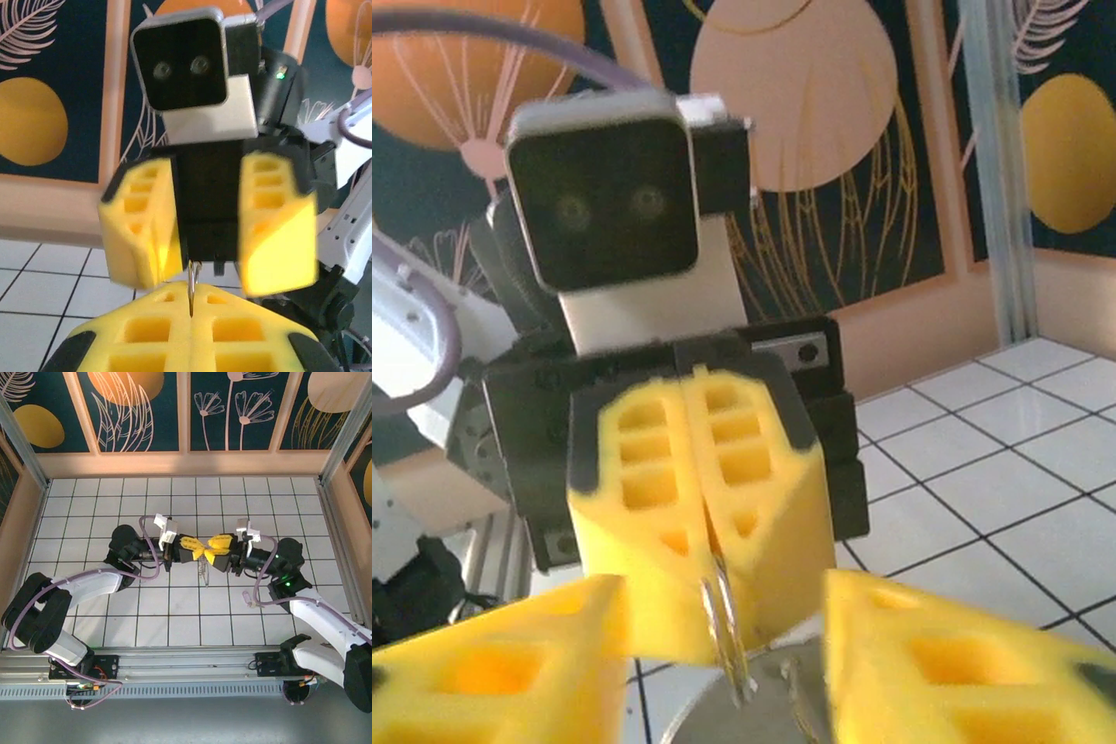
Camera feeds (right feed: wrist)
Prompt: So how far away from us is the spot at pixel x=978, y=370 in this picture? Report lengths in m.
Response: Looks like 0.798 m.

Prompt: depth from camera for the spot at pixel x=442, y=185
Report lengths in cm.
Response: Roughly 65.5 cm.

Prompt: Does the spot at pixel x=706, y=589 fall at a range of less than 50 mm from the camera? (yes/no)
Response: No

